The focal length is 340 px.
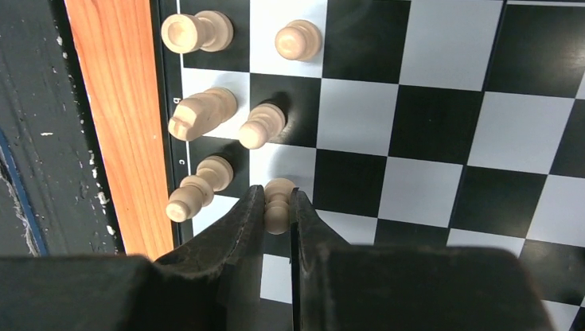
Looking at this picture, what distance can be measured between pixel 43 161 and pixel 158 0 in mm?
141

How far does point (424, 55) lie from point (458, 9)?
1.9 cm

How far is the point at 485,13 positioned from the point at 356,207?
9.4cm

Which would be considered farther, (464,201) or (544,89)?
(464,201)

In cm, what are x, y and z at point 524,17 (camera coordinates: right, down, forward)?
(8.3, -5.3, 12.0)

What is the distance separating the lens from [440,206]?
0.506 ft

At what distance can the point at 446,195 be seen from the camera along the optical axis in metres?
0.152

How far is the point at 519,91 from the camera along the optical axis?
0.130 meters

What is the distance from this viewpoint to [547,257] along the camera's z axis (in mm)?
154

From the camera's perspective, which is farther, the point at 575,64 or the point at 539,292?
the point at 539,292

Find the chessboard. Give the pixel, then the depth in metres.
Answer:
(434, 124), 0.141 metres

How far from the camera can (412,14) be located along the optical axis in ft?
0.417

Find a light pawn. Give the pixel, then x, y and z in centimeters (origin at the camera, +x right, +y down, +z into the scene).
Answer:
(279, 188), at (-0.6, 1.0, 14.8)

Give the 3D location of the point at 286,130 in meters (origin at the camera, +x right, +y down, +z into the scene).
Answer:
(-0.003, -0.016, 0.155)

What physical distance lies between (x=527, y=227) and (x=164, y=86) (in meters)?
0.175

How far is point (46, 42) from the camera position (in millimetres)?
181

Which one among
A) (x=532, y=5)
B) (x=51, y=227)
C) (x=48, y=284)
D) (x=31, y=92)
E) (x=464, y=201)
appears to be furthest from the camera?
(x=51, y=227)

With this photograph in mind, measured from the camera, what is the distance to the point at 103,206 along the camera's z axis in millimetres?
218

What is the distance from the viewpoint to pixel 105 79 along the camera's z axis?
18.3cm
